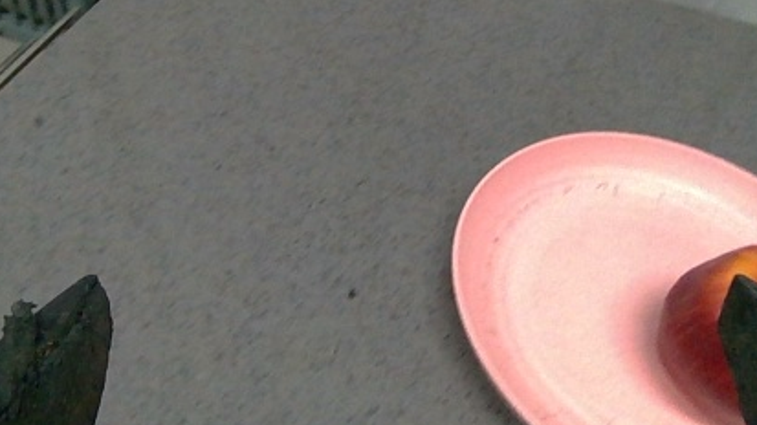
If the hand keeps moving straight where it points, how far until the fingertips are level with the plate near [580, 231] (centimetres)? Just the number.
27.1
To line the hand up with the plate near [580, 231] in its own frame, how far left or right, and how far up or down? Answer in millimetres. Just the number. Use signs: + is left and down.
-130, 178
